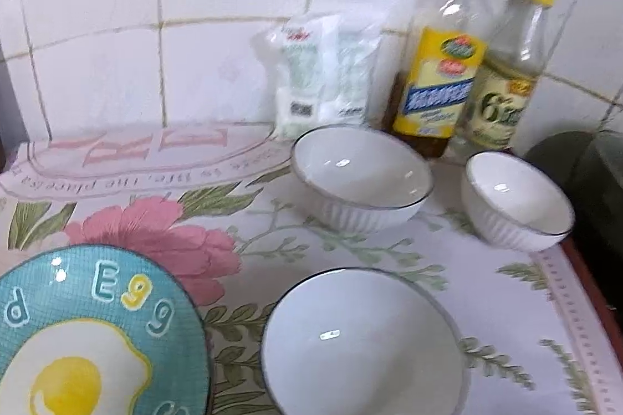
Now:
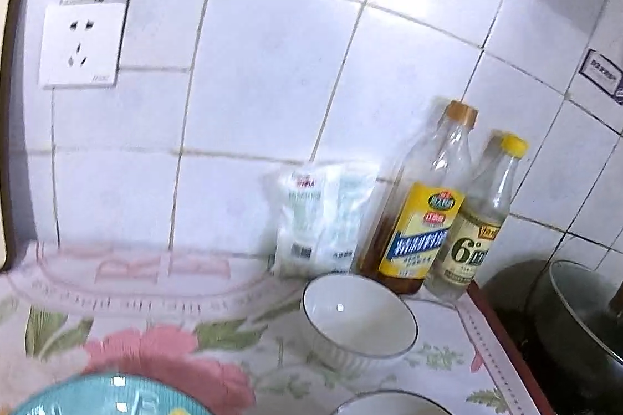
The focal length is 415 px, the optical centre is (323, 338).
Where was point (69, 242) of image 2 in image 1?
[61, 136]
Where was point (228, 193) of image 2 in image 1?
[218, 58]
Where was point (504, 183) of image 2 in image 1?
[532, 34]
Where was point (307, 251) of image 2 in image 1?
[307, 109]
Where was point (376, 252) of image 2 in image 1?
[391, 110]
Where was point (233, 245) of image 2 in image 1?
[231, 113]
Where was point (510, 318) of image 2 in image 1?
hidden
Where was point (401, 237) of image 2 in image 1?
[415, 89]
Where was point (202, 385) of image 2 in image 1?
[181, 254]
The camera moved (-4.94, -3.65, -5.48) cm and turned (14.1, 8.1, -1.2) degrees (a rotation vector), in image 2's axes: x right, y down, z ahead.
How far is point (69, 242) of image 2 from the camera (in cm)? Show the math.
In image 1: (61, 136)
Lens distortion: too large to triangulate
Depth by eye ≈ 43.8 cm
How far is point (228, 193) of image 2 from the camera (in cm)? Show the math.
In image 1: (218, 58)
Lens distortion: too large to triangulate
Depth by eye ≈ 45.3 cm
